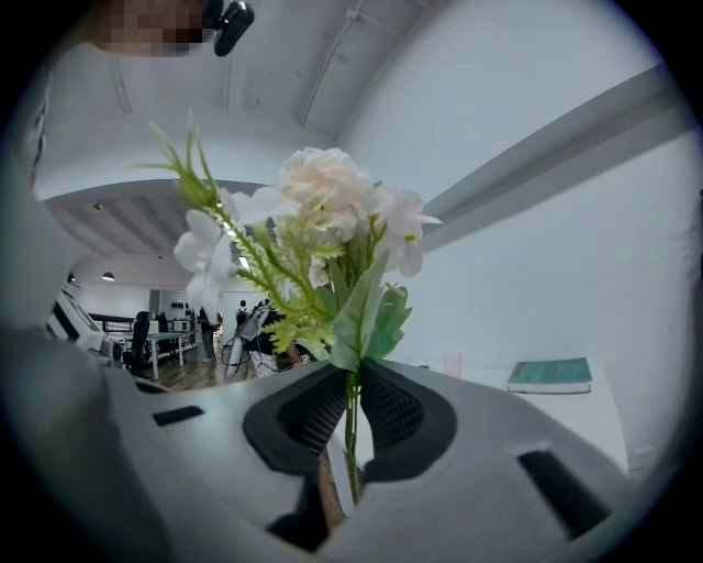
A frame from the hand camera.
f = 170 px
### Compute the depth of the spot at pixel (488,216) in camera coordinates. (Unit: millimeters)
The spot at pixel (488,216) sits about 553 millimeters away.

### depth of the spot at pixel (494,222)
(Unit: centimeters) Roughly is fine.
It's about 53 centimeters away.

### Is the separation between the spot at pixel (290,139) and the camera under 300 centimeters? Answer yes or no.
yes

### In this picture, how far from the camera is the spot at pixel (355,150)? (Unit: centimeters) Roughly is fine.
It's roughly 128 centimeters from the lens.

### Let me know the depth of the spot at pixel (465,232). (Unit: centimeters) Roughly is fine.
I'd estimate 65 centimeters.

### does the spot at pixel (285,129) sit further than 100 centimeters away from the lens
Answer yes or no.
yes

